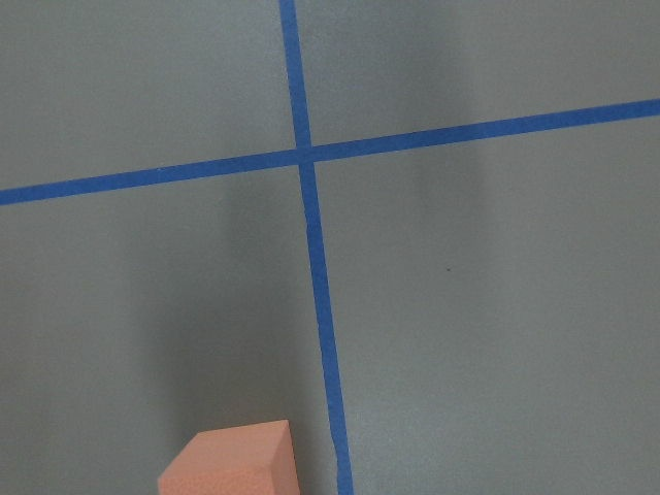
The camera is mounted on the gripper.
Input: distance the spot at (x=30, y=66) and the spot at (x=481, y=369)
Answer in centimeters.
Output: 35.9 centimetres.
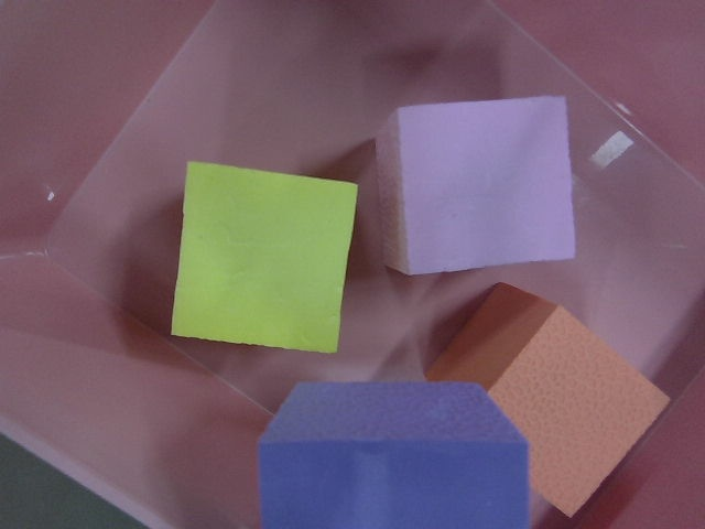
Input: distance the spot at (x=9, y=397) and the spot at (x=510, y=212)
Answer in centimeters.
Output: 17.4 centimetres.
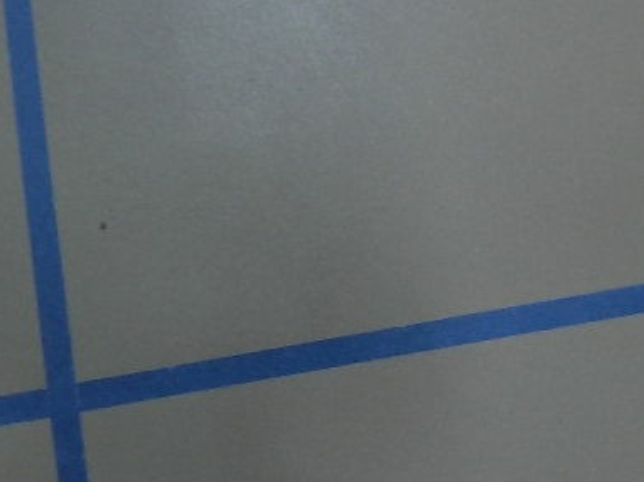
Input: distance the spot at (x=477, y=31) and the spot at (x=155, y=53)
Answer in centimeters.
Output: 11.7 centimetres.
